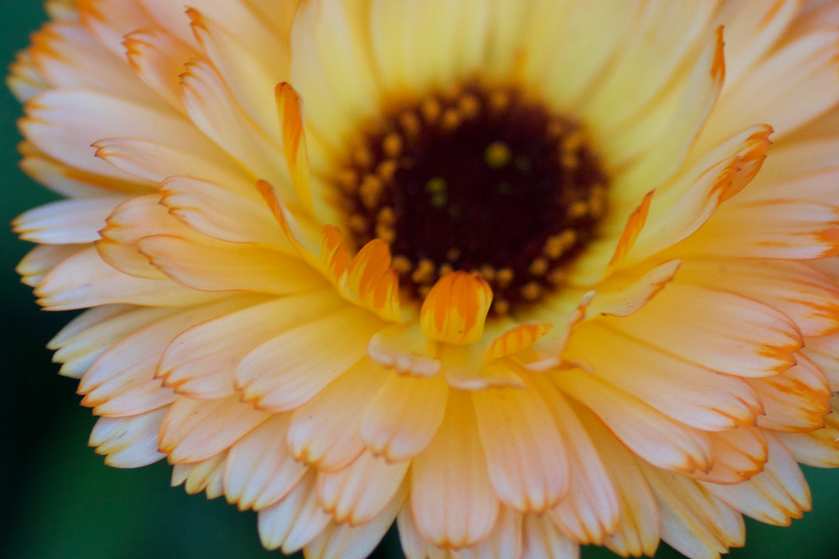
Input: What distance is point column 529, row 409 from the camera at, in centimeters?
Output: It's 10.4 centimeters away.
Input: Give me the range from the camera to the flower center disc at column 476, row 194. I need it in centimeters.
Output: 13.1 centimeters from the camera.
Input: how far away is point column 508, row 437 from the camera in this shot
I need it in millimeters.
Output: I'd estimate 102 millimeters.
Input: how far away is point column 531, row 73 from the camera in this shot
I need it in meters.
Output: Roughly 0.130 meters.
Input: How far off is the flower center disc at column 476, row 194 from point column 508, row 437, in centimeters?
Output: The distance is about 3.1 centimeters.
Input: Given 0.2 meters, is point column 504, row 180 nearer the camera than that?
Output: yes
